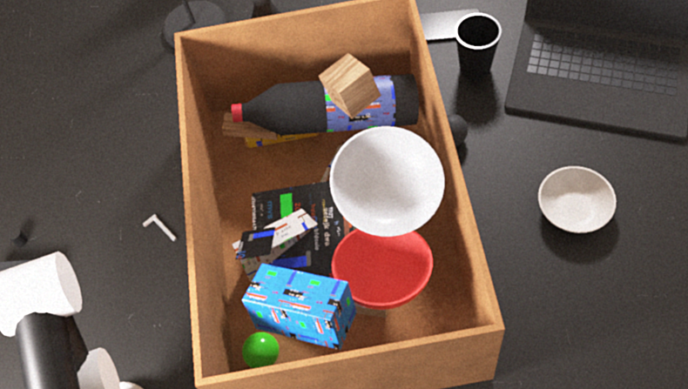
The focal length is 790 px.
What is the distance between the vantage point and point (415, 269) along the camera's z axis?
3.784 feet

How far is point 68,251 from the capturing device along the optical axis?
4.498 ft

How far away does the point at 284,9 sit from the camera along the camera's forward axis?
1.602 m

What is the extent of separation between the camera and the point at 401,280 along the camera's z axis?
115.3cm

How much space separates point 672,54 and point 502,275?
549mm

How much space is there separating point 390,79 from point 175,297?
1.676 ft

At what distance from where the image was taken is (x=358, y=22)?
1334 mm

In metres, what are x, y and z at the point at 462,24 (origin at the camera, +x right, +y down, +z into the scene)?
(0.214, -0.306, 1.413)

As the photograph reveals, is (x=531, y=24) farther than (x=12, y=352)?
Yes

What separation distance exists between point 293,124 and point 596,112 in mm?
541

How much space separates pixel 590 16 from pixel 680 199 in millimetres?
392

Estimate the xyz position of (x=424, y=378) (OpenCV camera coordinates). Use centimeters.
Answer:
(11.6, 26.4, 112.9)

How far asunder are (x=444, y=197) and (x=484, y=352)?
1.043 feet

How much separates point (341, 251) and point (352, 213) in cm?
5.7

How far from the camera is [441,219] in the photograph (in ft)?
4.355

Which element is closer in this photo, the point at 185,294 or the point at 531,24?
the point at 185,294

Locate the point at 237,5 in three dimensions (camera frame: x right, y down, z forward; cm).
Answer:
(-22.0, -38.9, 161.9)

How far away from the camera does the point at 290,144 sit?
143.2 cm

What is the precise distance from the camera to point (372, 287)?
1.151 meters

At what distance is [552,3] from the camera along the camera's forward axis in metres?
1.472
